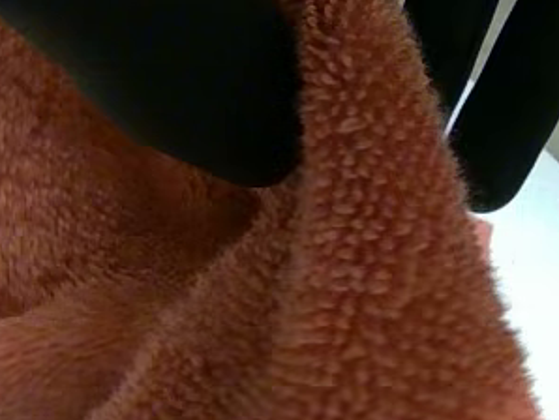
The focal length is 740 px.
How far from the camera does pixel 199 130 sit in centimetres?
8.6

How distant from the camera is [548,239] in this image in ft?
1.739

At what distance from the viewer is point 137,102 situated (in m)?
0.082

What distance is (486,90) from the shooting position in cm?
13.9

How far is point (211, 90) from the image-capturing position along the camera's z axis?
83 millimetres

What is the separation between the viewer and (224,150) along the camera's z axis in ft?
0.294

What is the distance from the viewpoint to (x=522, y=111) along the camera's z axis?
0.447 ft
